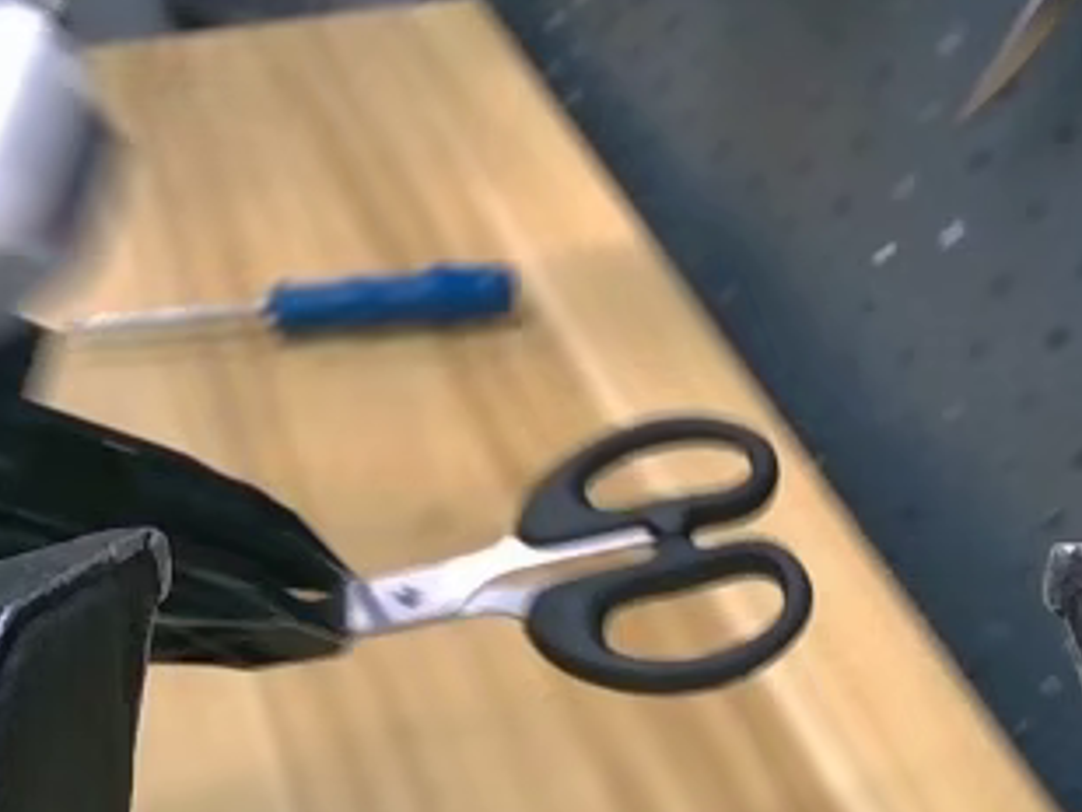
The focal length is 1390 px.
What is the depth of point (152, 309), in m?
0.488
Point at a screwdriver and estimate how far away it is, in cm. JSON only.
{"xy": [432, 299], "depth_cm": 48.1}
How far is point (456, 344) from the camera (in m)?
0.487
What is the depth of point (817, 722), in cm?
38.3
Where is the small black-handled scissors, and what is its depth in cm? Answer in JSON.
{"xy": [572, 530], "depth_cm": 29.8}
